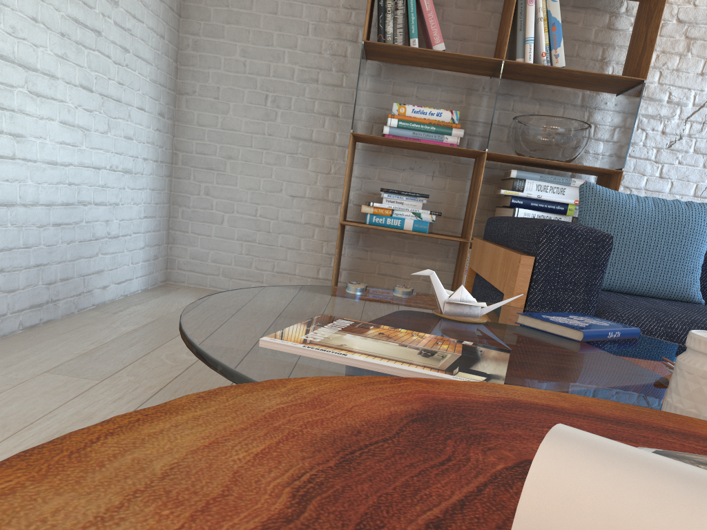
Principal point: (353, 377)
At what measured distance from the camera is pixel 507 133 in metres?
3.24

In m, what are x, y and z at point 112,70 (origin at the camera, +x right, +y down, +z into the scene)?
(-1.02, -1.30, 2.54)

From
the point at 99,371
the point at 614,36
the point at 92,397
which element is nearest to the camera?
the point at 92,397

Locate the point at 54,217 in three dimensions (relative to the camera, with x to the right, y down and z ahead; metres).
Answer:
(-1.13, -0.60, 2.27)

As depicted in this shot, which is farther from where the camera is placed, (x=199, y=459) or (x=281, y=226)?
(x=281, y=226)

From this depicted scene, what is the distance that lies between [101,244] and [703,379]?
2.58 m

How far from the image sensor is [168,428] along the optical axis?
41cm

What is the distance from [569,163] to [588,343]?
6.68ft

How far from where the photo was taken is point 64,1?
84.0 inches

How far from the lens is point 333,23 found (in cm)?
315

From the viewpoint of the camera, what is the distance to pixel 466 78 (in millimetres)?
3180

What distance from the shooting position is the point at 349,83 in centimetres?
322

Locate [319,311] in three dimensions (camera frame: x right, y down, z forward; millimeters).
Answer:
(-62, -120, 1100)

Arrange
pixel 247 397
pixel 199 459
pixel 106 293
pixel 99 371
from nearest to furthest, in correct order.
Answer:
1. pixel 199 459
2. pixel 247 397
3. pixel 99 371
4. pixel 106 293

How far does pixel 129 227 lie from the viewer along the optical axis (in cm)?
295

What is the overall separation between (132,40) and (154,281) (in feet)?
3.91

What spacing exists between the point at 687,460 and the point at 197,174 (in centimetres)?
346

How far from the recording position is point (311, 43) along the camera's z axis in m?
3.18

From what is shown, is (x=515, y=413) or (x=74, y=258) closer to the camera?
(x=515, y=413)

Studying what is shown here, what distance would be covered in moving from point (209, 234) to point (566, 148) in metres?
1.97

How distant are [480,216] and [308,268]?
102 centimetres

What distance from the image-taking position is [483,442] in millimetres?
472
